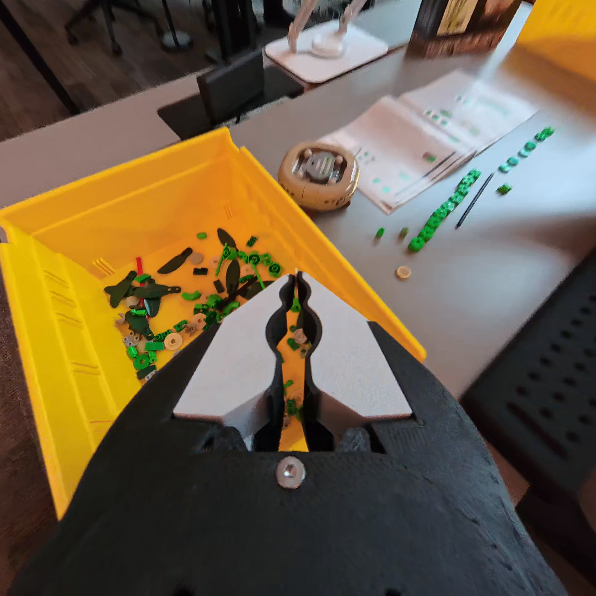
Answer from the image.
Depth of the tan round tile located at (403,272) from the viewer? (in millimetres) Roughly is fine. 305mm
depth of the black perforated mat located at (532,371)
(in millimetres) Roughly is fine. 241mm
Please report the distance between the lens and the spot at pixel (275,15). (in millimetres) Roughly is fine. 2121mm
